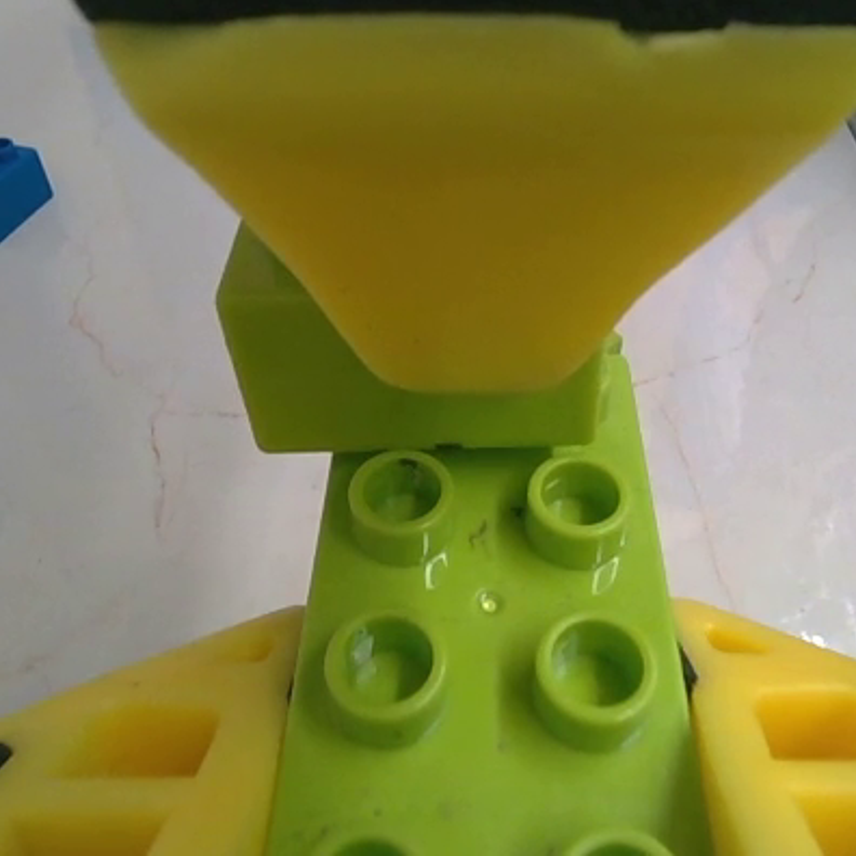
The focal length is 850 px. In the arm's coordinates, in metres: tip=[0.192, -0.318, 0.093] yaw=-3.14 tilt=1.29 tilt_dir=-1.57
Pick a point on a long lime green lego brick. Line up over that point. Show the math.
Long lime green lego brick: pixel (487, 705)
Going straight down, the gripper lands at: (490, 652)
Offset right in the image ≈ -0.001 m
Offset up in the image ≈ -0.017 m
Image right, in the arm's axes = (cos(yaw), sin(yaw)) = (cos(-3.14), sin(-3.14)) = (-1.000, -0.002)
Image up, in the arm's axes = (-sin(yaw), cos(yaw)) = (0.002, -1.000)
Move = offset right × image right + offset up × image up = -0.001 × (-1.000, -0.002) + (-0.017) × (0.002, -1.000) = (0.001, 0.017) m
Goal = tip + move = (0.192, -0.318) + (0.001, 0.017) = (0.193, -0.301) m
Length of the move = √(0.001² + 0.017²) = 0.017 m
Lined up before the move (within 0.02 m)? 0.017 < 0.02, so yes
